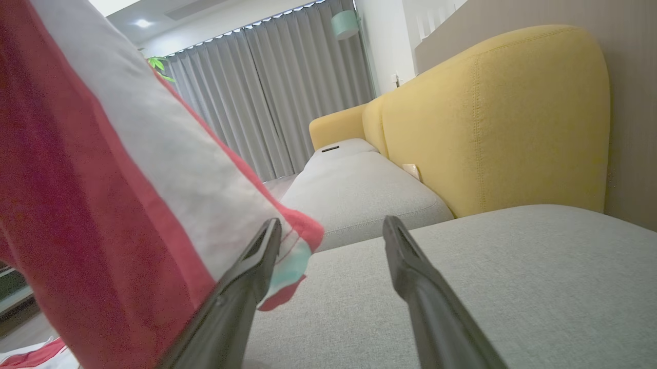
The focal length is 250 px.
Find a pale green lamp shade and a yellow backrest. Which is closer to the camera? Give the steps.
Pale green lamp shade: pixel (343, 22), depth ≈ 279.6 cm
Yellow backrest: pixel (496, 121), depth ≈ 50.3 cm
Compare the depths: 50.3 < 279.6
Answer: yellow backrest
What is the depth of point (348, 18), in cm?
278.0
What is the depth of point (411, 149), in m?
0.999
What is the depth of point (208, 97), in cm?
361.7
